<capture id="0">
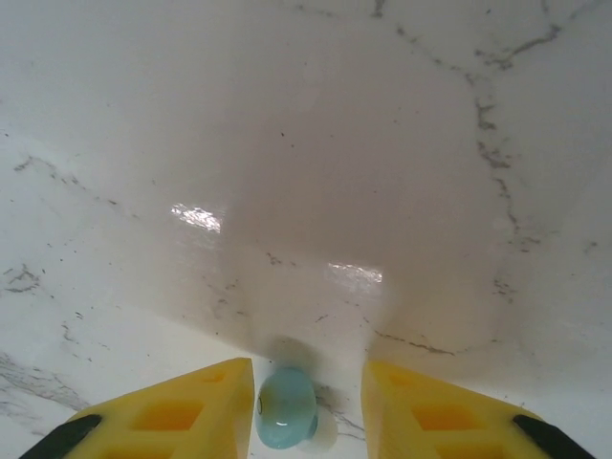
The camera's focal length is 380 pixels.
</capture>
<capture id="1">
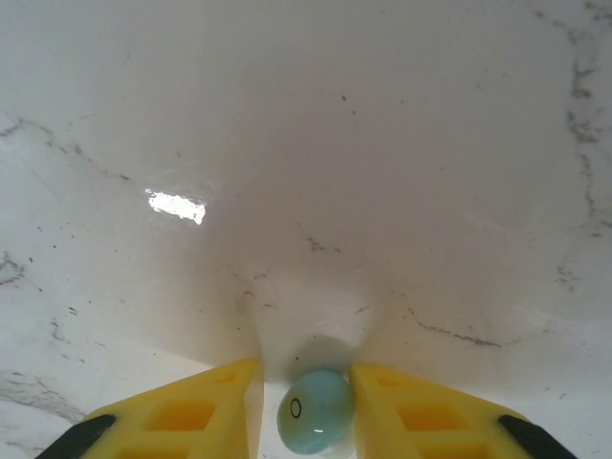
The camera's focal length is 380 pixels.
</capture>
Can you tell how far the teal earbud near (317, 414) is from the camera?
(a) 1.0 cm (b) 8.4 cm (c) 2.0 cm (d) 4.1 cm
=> b
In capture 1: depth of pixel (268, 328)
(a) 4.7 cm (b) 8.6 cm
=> b
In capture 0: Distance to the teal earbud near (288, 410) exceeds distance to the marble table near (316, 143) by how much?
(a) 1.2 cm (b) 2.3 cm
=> b
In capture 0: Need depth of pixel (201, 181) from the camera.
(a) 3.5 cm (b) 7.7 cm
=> b
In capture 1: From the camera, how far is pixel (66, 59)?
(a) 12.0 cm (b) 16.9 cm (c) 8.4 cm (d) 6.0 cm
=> d
